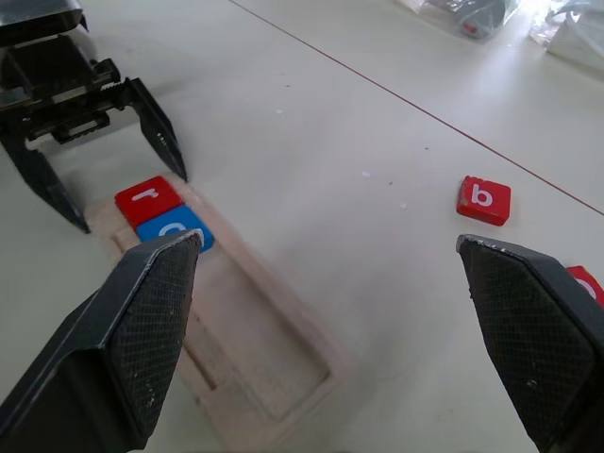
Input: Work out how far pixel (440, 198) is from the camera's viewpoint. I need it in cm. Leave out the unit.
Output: 24
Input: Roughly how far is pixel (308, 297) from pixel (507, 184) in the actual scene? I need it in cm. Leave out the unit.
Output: 16
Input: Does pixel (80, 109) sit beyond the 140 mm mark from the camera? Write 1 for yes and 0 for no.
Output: 1
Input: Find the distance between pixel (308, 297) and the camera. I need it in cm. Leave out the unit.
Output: 19
